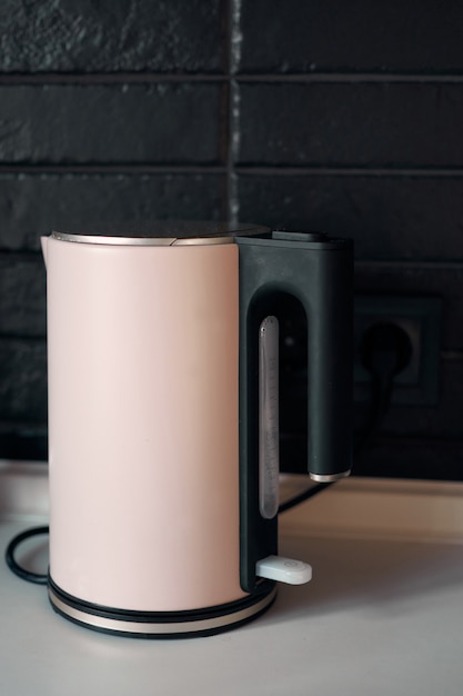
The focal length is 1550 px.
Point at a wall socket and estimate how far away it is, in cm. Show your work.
Position in the image: (420, 340)
Edges: (391, 295), (416, 405)
Span in the image = sqrt((416 - 391)^2 + (405 - 295)^2) = 113 px
Actual span ≈ 8.2 cm
Depth = focal length * actual span / span in the image = 1550 * 8.2 / 113 = 112.5 cm
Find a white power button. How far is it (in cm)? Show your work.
Position in the image: (284, 569)
Edges: (255, 565), (311, 574)
Span in the image = sqrt((311 - 255)^2 + (574 - 565)^2) = 57 px
Actual span ≈ 3.5 cm
Depth = focal length * actual span / span in the image = 1550 * 3.5 / 57 = 95.2 cm
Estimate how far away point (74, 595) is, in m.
0.983
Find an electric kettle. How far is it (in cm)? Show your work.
Position in the image: (182, 415)
Edges: (142, 635), (219, 225)
Span in the image = sqrt((219 - 142)^2 + (635 - 225)^2) = 417 px
Actual span ≈ 25.4 cm
Depth = focal length * actual span / span in the image = 1550 * 25.4 / 417 = 94.4 cm
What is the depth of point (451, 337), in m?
1.129
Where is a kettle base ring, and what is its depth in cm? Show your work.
Position in the image: (161, 619)
Edges: (61, 615), (272, 602)
Span in the image = sqrt((272 - 61)^2 + (615 - 602)^2) = 211 px
Actual span ≈ 13.2 cm
Depth = focal length * actual span / span in the image = 1550 * 13.2 / 211 = 97.0 cm
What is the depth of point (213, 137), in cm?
113.2
